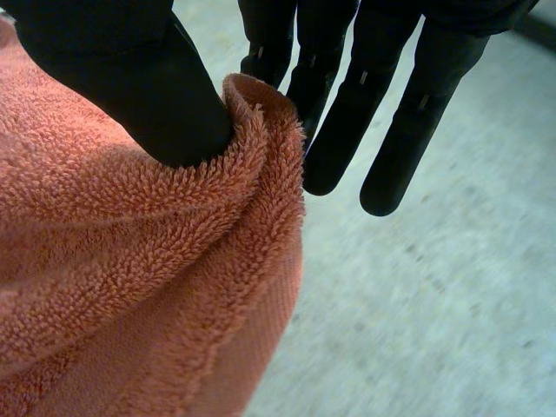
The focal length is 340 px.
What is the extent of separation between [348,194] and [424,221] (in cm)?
16.2

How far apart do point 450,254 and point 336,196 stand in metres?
0.244

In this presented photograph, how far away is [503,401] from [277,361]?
0.361 m

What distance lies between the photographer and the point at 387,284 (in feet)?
1.992

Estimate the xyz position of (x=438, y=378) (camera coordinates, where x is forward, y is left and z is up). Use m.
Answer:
(0.536, -0.258, -0.273)

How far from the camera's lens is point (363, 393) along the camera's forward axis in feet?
1.678

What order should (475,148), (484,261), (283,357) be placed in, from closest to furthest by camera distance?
1. (283,357)
2. (484,261)
3. (475,148)

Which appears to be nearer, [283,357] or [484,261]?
[283,357]

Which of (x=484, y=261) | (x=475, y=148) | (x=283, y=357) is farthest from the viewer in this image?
(x=475, y=148)

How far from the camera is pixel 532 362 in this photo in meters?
0.569

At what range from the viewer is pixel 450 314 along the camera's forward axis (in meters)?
0.594

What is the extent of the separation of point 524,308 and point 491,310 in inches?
2.68

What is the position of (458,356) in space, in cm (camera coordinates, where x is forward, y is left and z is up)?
(55.8, -30.2, -24.8)

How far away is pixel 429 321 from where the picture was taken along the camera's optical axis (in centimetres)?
58.2

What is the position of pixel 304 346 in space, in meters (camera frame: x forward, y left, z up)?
(0.533, -0.046, -0.219)

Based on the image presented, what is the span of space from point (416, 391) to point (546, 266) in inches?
15.45

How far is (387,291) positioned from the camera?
0.600 metres

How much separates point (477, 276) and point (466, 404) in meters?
0.227

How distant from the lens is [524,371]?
22.02 inches

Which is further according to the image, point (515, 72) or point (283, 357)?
point (515, 72)

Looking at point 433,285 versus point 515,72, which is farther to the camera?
point 515,72

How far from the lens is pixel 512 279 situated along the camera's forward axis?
64.8 cm

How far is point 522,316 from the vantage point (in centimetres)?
61.0
